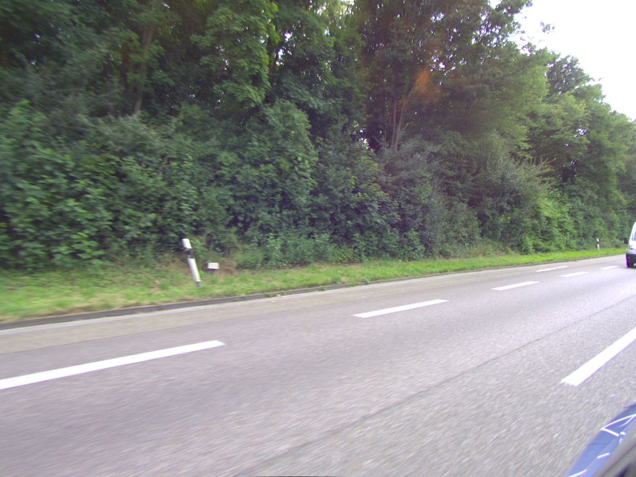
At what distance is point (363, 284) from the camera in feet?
39.4

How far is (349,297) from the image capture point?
9542 millimetres

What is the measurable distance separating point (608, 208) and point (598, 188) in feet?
10.4

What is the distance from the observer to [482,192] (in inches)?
1074

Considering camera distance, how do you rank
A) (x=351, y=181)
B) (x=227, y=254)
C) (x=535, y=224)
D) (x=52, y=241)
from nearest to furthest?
1. (x=52, y=241)
2. (x=227, y=254)
3. (x=351, y=181)
4. (x=535, y=224)

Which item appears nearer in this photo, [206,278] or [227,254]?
[206,278]

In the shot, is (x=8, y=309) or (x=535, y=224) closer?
(x=8, y=309)

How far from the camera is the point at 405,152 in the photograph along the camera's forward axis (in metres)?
18.1

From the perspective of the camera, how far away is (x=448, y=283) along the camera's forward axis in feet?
41.0

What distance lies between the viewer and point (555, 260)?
23979 millimetres

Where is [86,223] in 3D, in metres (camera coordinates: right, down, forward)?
(-5.74, -0.36, 9.50)

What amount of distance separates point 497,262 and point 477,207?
8410 millimetres

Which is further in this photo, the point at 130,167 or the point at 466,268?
the point at 466,268

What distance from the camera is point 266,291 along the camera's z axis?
9660 millimetres

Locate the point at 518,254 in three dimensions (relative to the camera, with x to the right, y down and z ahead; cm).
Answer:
(1261, 99, 2569)

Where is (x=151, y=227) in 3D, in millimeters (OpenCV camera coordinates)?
(-4699, -279, 10863)

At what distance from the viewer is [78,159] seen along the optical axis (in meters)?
9.76

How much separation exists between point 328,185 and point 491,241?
1560cm

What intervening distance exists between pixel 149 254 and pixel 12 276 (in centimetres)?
312

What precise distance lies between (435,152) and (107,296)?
1746cm

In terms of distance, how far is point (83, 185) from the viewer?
961 centimetres

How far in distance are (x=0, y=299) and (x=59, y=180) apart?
3392mm

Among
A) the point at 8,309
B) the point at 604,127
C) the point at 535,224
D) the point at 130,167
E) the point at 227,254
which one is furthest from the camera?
the point at 604,127
